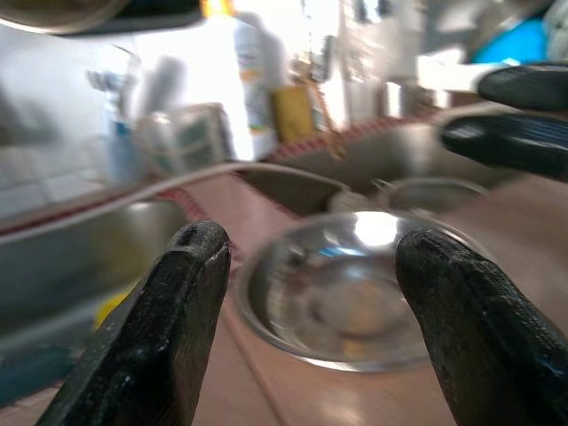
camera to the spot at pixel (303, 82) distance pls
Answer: The spot at pixel (303, 82) sits about 62.5 cm away.
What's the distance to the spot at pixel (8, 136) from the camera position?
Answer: About 48.4 cm from the camera.
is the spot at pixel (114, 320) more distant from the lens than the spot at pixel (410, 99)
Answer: no
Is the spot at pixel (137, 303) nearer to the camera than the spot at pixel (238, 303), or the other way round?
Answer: The nearer one is the spot at pixel (137, 303).
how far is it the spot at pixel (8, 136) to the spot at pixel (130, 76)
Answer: I'd say 19.0 cm.
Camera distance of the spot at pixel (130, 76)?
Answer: I'd estimate 46.2 cm.
